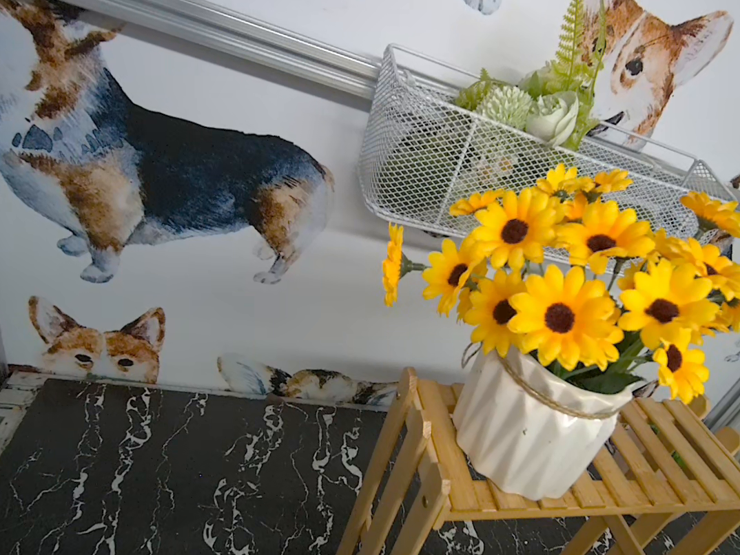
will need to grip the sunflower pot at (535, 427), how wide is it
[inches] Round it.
Around 3 inches across.
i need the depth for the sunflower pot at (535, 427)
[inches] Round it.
About 10 inches from the camera.
